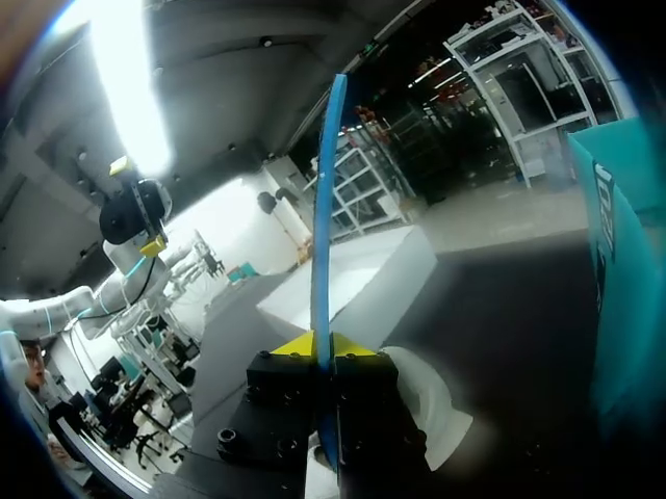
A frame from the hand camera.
From where this photo was taken, how far away is point [428, 133] in m? 3.86 m
Please determine whether point [429, 227] is closer to the camera than point [245, 125]. Answer yes or no. yes
Estimate the real-world distance between point [304, 71] and point [393, 200]. [m] 2.60 m
Next, the distance between point [239, 104] and point [441, 236]. [m] 3.72 m
